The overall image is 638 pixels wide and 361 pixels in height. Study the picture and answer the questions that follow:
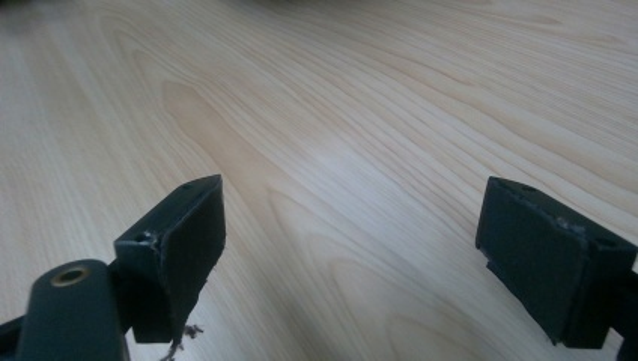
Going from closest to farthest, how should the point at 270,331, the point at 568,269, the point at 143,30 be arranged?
1. the point at 568,269
2. the point at 270,331
3. the point at 143,30

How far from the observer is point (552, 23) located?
22.3cm

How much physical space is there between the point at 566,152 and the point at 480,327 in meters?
0.098

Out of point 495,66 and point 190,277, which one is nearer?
point 190,277

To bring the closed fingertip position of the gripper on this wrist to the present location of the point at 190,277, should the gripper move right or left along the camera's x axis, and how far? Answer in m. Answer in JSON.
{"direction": "left", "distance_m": 0.038}

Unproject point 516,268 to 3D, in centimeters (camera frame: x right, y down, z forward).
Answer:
(5.0, 2.2, 8.2)

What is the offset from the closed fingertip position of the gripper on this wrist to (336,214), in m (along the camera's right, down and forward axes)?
(-0.001, 0.008, 0.032)

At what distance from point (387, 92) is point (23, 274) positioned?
7.78 inches

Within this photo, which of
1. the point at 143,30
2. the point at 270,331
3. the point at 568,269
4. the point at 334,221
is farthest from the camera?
the point at 143,30

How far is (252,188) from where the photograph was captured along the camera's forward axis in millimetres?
157

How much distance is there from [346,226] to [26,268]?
5.47 inches

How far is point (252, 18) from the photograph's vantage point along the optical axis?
0.890 ft

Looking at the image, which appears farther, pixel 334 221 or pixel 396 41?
pixel 396 41

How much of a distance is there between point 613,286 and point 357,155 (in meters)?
0.113

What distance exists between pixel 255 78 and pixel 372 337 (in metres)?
0.170

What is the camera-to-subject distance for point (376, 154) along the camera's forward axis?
0.164m

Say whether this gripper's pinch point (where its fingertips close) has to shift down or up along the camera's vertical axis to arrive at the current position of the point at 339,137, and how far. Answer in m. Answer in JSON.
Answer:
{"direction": "up", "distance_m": 0.029}

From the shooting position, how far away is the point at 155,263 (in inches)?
2.50

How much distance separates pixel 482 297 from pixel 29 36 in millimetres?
393

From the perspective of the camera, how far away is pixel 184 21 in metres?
0.280

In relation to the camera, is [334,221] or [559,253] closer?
[559,253]

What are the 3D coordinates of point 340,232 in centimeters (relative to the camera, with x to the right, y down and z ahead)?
(0.9, 2.2, 13.8)

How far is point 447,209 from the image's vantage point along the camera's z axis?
0.140 m

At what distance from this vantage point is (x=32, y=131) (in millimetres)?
199

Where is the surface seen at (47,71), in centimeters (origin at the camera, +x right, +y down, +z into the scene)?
(-20.4, -8.2, 24.5)

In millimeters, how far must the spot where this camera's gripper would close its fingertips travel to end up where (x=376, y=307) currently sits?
42

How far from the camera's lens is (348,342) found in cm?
11.1
